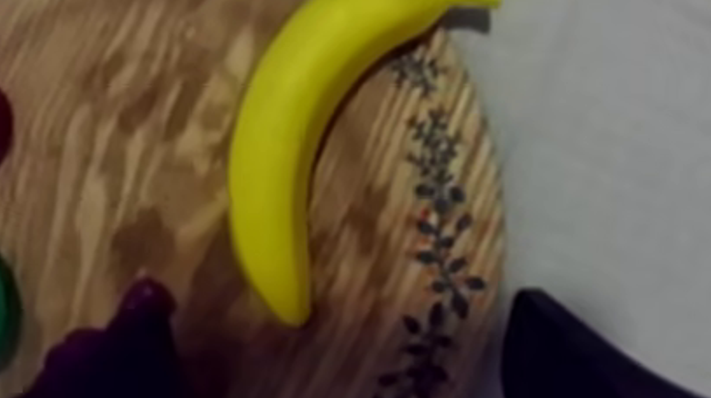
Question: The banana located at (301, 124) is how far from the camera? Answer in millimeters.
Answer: It's 254 millimeters away.

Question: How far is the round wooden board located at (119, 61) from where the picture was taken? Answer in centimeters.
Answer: 30.5 centimeters, roughly.

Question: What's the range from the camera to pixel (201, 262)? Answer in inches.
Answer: Depth: 11.1 inches.

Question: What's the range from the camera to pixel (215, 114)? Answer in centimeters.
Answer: Approximately 29.4 centimeters.

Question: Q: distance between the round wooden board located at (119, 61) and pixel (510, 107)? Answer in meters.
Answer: Close to 0.182 meters.

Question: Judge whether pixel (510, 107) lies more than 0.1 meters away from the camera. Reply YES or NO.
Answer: YES.

